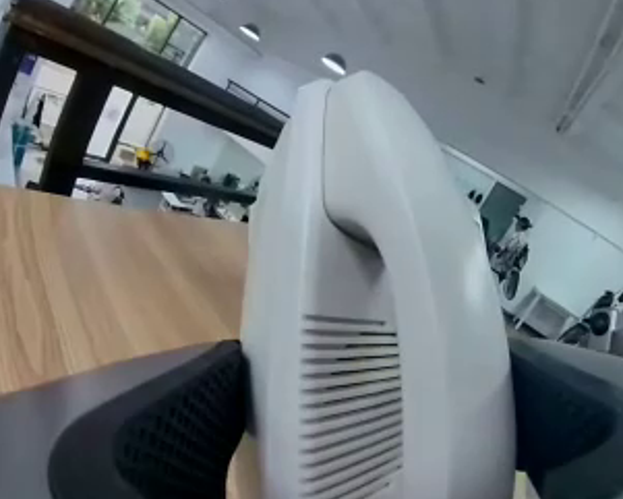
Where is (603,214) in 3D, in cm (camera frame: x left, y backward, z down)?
(-482.6, -383.4, -40.5)

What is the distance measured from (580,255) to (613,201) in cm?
112.8

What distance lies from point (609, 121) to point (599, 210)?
5.682 feet

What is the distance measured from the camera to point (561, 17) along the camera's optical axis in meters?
2.022

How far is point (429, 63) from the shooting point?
4862mm

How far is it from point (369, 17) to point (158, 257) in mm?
5891

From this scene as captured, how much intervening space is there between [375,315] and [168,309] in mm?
385

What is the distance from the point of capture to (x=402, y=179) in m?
0.091

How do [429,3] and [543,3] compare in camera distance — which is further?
[429,3]

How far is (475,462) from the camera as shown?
0.078 metres

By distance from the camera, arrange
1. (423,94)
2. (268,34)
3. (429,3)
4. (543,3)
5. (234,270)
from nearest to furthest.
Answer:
(234,270) < (543,3) < (429,3) < (423,94) < (268,34)

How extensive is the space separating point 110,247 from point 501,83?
18.259 feet

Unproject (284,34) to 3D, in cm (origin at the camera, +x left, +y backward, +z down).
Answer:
(76.6, -593.2, -464.6)

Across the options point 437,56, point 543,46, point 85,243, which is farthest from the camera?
point 437,56

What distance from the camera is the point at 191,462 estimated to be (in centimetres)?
9.2

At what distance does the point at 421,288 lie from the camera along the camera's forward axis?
0.087 metres

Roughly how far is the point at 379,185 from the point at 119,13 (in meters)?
7.002

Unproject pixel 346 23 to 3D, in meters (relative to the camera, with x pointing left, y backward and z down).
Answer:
(-0.525, -5.034, -4.311)

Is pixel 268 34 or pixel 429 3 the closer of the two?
pixel 429 3

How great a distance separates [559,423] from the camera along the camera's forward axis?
0.239ft

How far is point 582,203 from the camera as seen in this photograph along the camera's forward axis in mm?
4015

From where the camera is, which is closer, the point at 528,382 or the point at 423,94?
the point at 528,382

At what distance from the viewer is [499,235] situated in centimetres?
483.7
